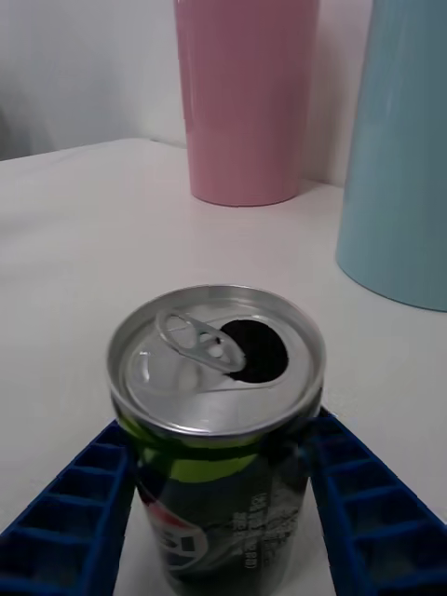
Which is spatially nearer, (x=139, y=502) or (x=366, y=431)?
(x=139, y=502)

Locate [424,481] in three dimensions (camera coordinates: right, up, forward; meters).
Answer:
(0.093, -0.082, 0.164)

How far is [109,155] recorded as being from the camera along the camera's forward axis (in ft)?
2.372

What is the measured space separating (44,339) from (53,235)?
19.2 cm

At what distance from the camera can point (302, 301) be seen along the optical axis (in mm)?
286

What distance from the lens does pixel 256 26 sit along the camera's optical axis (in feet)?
1.168

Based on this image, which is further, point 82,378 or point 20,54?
point 20,54

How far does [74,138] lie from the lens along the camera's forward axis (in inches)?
42.72

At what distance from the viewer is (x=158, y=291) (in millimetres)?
303

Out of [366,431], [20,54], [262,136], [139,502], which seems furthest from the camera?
[20,54]

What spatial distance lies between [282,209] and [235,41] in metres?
0.185

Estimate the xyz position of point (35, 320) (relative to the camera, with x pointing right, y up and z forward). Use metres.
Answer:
(-0.138, -0.015, 0.274)

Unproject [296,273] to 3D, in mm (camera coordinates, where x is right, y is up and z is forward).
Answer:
(68, 24, 323)

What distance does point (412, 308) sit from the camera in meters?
0.275

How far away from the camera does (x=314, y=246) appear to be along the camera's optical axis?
368mm

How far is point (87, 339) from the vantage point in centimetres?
25.4

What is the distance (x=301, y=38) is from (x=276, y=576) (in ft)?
1.481

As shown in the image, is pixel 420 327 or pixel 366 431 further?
pixel 420 327

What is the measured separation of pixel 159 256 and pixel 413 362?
236 mm

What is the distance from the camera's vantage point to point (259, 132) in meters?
0.415

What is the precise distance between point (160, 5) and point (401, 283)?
657mm

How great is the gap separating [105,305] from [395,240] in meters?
0.223

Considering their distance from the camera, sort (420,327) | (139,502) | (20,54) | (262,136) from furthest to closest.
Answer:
(20,54) → (262,136) → (420,327) → (139,502)
